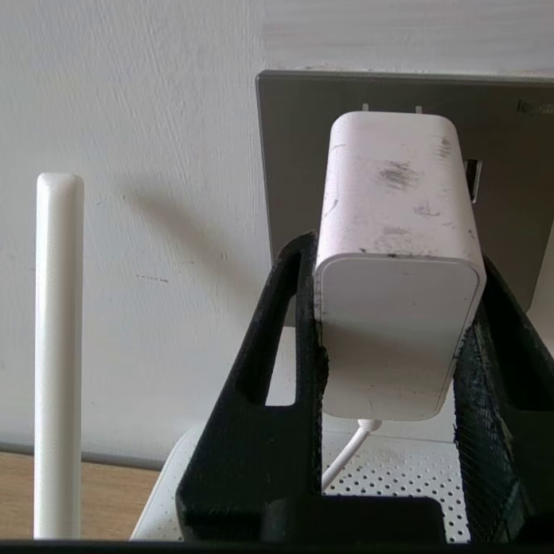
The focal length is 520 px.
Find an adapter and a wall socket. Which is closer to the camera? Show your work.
Adapter: at (395, 275), depth ≈ 9.1 cm
Wall socket: at (526, 180), depth ≈ 13.7 cm
Compare the depths: 9.1 < 13.7
Closer to the camera: adapter
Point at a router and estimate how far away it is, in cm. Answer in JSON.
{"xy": [384, 482], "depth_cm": 19.9}
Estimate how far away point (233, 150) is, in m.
0.154
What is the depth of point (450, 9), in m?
0.121
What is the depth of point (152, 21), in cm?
13.5
